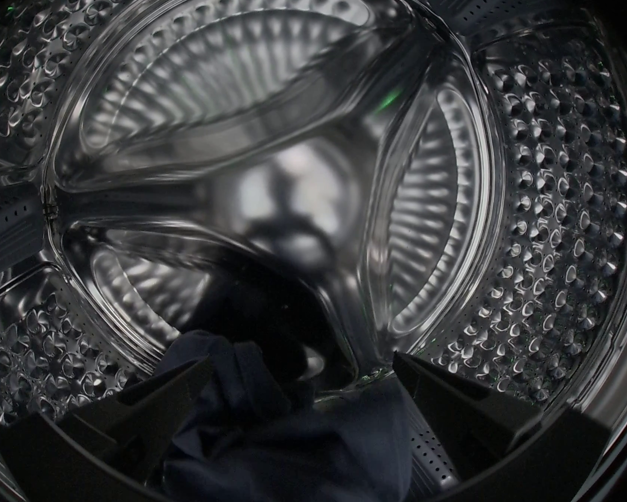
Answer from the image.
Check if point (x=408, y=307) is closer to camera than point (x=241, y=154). No.
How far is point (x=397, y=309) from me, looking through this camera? 20.4 centimeters.
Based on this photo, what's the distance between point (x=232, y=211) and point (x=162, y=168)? 6.0 centimeters.
